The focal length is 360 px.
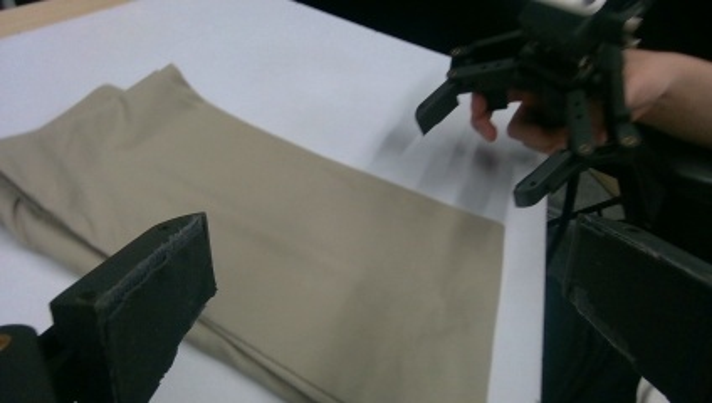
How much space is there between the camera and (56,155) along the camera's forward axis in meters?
0.238

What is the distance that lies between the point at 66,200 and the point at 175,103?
0.119m

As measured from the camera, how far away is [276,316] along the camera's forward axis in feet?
0.630

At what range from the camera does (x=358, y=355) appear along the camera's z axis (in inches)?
7.33

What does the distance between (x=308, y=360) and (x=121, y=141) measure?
0.670 ft

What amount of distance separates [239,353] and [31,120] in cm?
24.3

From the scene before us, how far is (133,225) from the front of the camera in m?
0.214

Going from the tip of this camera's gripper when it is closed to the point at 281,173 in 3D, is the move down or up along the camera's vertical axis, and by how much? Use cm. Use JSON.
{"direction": "up", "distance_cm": 2.7}

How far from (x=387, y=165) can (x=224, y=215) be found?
137 mm

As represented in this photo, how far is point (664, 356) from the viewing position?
65 mm

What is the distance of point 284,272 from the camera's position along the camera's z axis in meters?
0.212

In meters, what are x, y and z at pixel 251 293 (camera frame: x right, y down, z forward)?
(-0.056, 0.051, 0.199)

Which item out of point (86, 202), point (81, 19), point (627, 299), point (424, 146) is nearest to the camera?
point (627, 299)

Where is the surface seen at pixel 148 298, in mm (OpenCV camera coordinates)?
(-36, 17, 63)

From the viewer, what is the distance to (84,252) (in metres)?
0.197

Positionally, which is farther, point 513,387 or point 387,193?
point 387,193

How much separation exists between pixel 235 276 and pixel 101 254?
7.4 cm

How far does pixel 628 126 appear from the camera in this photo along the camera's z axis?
214mm

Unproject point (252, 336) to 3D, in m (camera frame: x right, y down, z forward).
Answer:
(-0.051, 0.068, 0.182)

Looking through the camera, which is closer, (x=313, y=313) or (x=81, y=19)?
(x=313, y=313)

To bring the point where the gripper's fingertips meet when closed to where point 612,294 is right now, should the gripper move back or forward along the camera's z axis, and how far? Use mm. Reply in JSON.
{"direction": "back", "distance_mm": 38}

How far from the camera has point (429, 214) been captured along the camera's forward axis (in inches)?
10.61

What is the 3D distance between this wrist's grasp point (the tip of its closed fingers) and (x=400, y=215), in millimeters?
152

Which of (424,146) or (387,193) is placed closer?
(387,193)

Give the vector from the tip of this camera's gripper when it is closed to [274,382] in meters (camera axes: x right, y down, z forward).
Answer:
(-0.048, 0.078, 0.057)

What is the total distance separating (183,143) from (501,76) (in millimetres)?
240

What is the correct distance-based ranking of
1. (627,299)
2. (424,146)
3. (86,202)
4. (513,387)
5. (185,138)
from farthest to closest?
(424,146), (185,138), (86,202), (513,387), (627,299)
